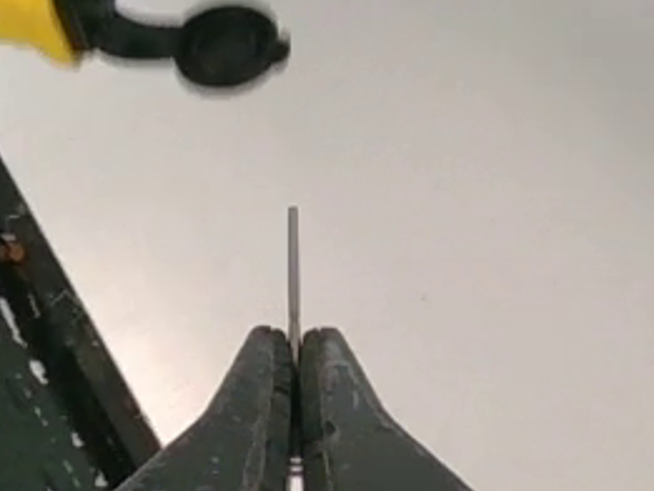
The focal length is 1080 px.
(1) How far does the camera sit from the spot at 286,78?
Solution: The spot at 286,78 appears at a camera distance of 40.3 centimeters.
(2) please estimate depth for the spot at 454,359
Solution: The estimated depth of the spot at 454,359 from the camera is 37.0 centimeters.
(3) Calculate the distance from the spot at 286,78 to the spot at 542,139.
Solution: A straight line from the spot at 286,78 to the spot at 542,139 would be 9.7 centimeters long.
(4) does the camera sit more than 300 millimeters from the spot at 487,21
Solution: Yes.
